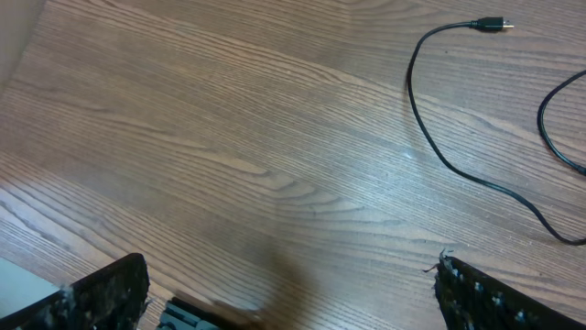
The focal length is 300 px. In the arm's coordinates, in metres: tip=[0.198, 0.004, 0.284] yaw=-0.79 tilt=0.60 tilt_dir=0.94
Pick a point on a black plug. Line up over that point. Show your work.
Black plug: pixel (489, 24)
Going straight down, the gripper lands at: (317, 223)
Offset right in the image ≈ 0.224 m
Offset up in the image ≈ 0.254 m
Image right, in the arm's axes = (cos(yaw), sin(yaw)) = (cos(-0.79), sin(-0.79)) = (0.704, -0.710)
Image up, in the arm's axes = (-sin(yaw), cos(yaw)) = (0.710, 0.704)
Move = offset right × image right + offset up × image up = 0.224 × (0.704, -0.710) + 0.254 × (0.710, 0.704) = (0.338, 0.020) m
New position = tip + move = (0.198, 0.004) + (0.338, 0.020) = (0.536, 0.024) m
Distance to move = √(0.338² + 0.020²) = 0.339 m
Lined up to begin with (within 0.02 m)? 0.339 ≥ 0.02, so no
